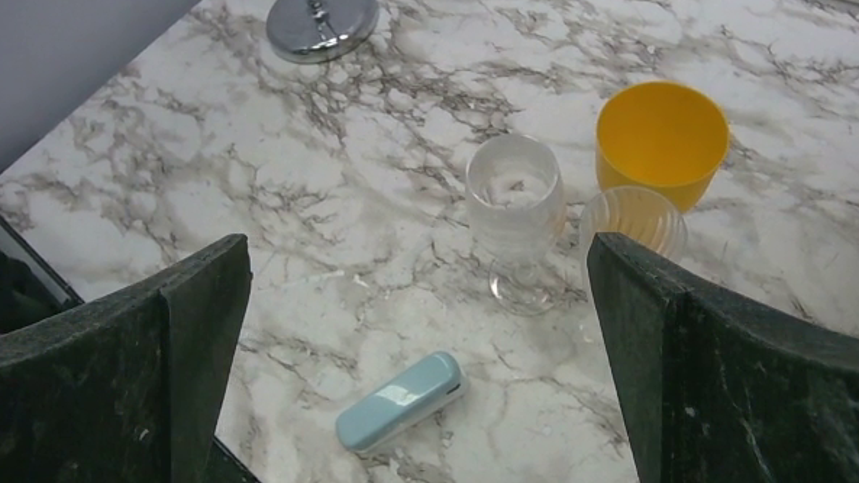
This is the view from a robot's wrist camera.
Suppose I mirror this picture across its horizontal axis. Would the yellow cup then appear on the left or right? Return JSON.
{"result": "right"}
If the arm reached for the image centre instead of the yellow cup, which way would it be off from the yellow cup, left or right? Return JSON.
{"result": "left"}
